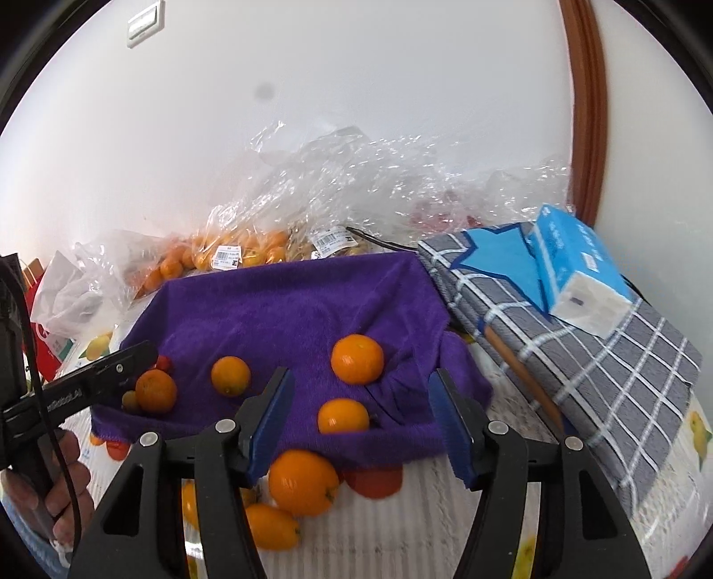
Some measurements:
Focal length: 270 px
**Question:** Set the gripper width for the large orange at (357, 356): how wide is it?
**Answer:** ~4.0 centimeters

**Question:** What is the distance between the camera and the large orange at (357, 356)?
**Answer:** ~19.8 centimeters

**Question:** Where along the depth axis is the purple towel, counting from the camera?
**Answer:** ~28.3 centimeters

